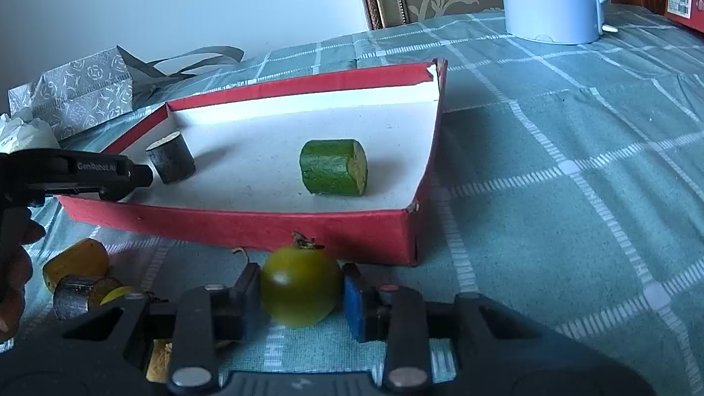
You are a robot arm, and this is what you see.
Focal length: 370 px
**Figure out whether the dark stub or the green tomato is nearer the camera.**
The green tomato.

**Measure the width of the green tomato from the image.**
32 millimeters.

